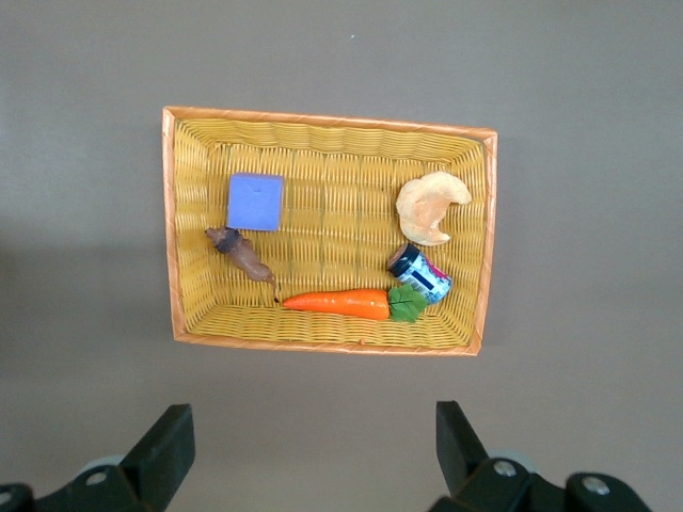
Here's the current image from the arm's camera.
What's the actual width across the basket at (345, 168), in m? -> about 0.389 m
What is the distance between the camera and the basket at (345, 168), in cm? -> about 53.8 cm
